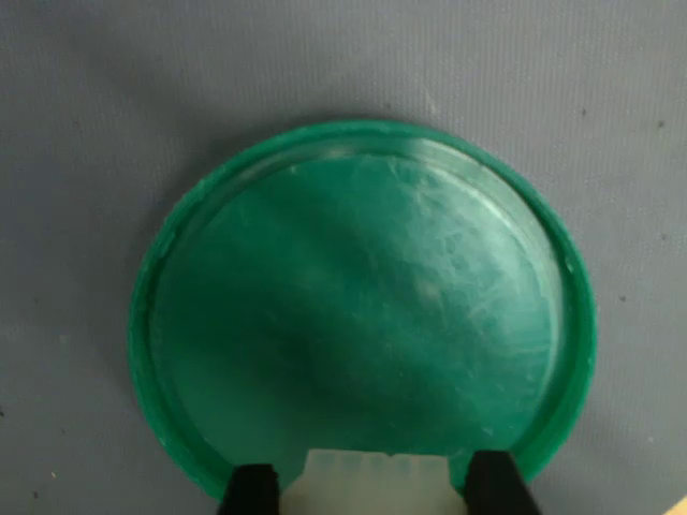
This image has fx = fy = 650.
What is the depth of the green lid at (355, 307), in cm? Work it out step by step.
Actual size ≈ 8.9 cm
Opposite edges: (130, 316), (593, 299)
Apparent size = √((593 - 130)² + (316 - 299)²) = 463 px
Depth = focal length × actual size / apparent size = 650 × 8.9 / 463 = 12.5 cm
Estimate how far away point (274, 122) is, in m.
0.119
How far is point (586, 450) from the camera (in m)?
0.141
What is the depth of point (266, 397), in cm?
13.3
